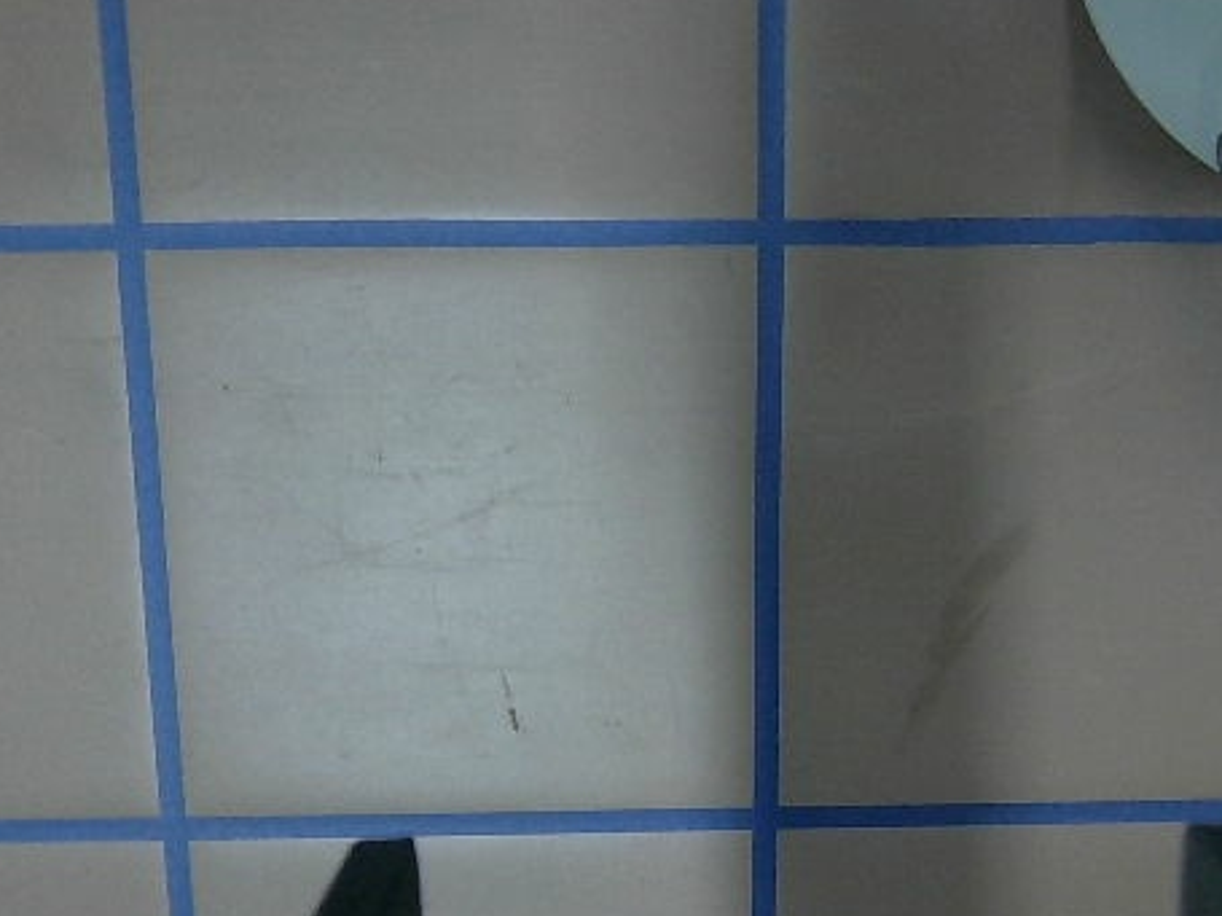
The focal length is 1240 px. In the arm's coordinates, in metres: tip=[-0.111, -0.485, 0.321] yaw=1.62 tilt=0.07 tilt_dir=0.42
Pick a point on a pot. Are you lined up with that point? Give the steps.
Pot: pixel (1145, 12)
Going straight down, the gripper lands at: (706, 424)
Gap right in the picture ≈ 0.133 m
Gap up in the picture ≈ 0.142 m
Picture right, in the arm's axes = (cos(yaw), sin(yaw)) = (cos(1.62), sin(1.62)) = (-0.049, 0.999)
Picture up, in the arm's axes = (-sin(yaw), cos(yaw)) = (-0.999, -0.049)
Move = gap right × picture right + gap up × picture up = 0.133 × (-0.049, 0.999) + 0.142 × (-0.999, -0.049) = (-0.148, 0.126) m
New position = tip + move = (-0.111, -0.485) + (-0.148, 0.126) = (-0.259, -0.359) m
Distance to move = √((-0.148)² + 0.126²) = 0.194 m
Lined up (within 0.02 m)? 0.194 ≥ 0.02, so no
